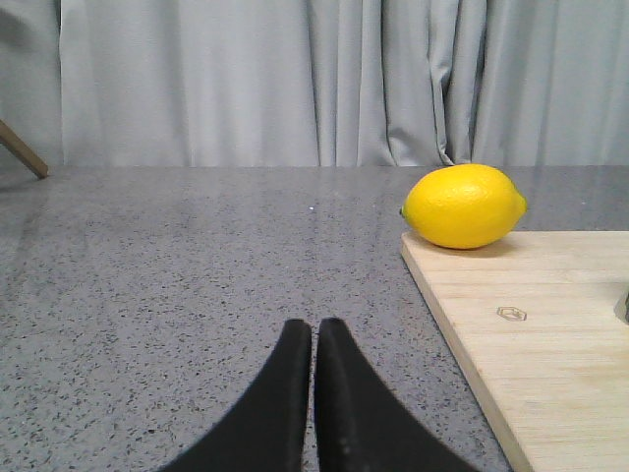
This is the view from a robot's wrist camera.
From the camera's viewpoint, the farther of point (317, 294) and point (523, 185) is point (523, 185).
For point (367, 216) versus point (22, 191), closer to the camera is point (367, 216).
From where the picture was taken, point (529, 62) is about 72.5 cm away.
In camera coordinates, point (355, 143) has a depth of 72.9 cm.
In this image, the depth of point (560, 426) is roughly 21.1 cm.
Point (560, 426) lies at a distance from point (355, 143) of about 55.8 cm.
